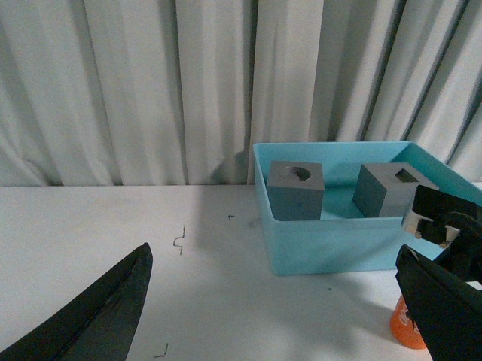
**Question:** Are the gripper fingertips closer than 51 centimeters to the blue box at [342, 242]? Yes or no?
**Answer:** yes

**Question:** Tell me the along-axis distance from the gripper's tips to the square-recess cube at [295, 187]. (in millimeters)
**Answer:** 319 millimeters

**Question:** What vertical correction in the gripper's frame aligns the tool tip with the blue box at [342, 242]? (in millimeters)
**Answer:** down by 190 millimeters

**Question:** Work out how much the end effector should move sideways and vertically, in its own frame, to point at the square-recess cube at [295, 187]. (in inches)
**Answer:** right by 3.0 inches, down by 6.5 inches

